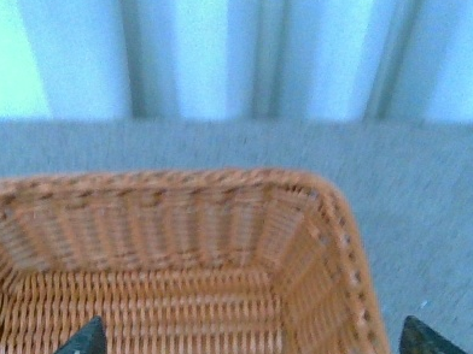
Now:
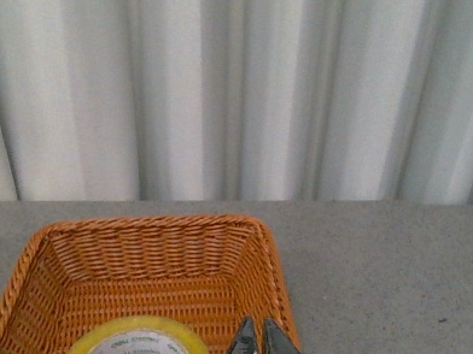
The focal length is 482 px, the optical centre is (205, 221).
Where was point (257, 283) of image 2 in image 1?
[328, 306]
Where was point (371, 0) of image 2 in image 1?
out of view
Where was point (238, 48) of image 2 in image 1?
out of view
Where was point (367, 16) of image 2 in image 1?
out of view
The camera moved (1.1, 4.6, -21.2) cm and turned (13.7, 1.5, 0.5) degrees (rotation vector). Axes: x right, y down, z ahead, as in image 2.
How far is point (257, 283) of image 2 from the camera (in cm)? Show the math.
In image 1: (328, 306)
Lens distortion: small
Without the rotation = (328, 306) rotated by (-13.7, -1.5, -0.5) degrees = (325, 430)
Parallax in y = 430 − 283 = 147 px
Pixels from centre = 430 − 221 = 209 px
Depth = (focal length × move down − pixels from centre × move ahead) ÷ parallax = (482 × 4.6 − 209 × (-21.2)) ÷ 147 = (2217.2 − (-4430.8)) ÷ 147 = 6648 ÷ 147 = 45.2 cm
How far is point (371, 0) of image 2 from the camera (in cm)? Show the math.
In image 1: out of view, so can't triangulate
Estimated depth ≈ 56.0 cm
